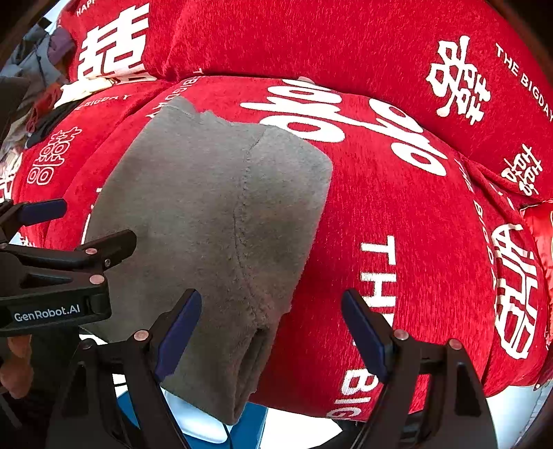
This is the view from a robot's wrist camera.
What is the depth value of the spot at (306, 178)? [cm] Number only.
17.5
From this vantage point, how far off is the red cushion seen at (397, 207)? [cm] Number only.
21.1
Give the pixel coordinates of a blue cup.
No blue cup visible.
